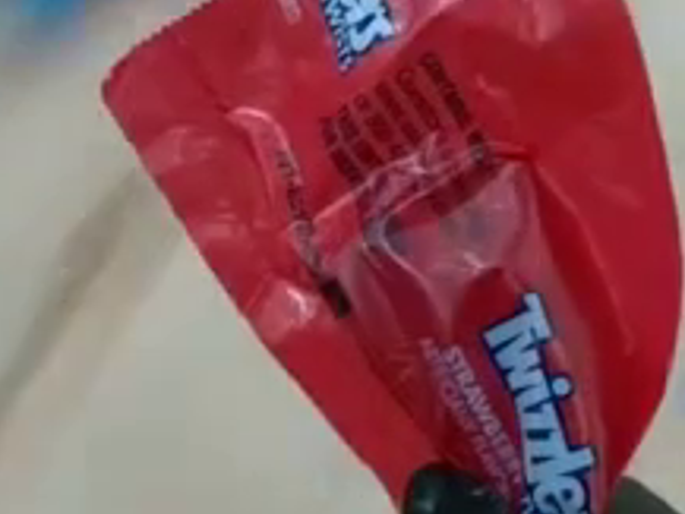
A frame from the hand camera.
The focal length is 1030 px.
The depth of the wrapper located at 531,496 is 0.090 m.
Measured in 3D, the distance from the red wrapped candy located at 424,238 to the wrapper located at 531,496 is 0.025 m.
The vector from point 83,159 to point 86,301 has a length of 0.037 m.
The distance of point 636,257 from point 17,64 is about 0.207 m.
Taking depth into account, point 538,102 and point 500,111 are 0.003 m apart.
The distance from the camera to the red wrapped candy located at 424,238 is 0.093 m.
